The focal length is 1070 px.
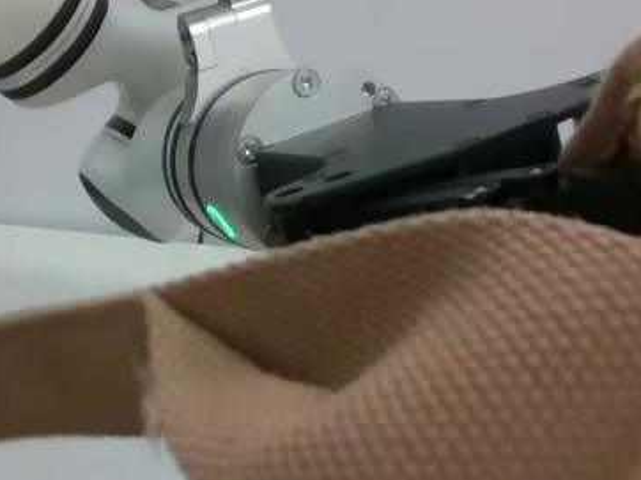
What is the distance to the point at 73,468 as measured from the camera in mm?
562

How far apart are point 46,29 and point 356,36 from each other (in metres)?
0.456

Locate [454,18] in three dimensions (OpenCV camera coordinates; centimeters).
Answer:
(9.7, -16.1, 79.9)

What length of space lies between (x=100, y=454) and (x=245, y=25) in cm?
34.0

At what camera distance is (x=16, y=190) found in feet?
2.513

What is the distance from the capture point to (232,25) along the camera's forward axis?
0.301 m

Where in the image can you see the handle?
[424,390]

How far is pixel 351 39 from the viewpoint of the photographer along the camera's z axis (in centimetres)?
79.6

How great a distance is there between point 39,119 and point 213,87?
482 millimetres

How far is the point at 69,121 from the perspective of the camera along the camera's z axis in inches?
29.44

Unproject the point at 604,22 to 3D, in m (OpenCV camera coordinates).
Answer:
(0.208, -0.160, 0.816)

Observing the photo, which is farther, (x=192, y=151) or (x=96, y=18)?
(x=96, y=18)

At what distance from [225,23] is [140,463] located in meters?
0.338

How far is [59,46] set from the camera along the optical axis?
36.5 centimetres

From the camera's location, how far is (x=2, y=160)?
754mm

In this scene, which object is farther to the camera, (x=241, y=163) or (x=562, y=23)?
(x=562, y=23)

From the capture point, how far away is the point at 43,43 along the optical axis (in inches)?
14.27

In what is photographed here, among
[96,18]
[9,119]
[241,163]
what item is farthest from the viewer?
[9,119]
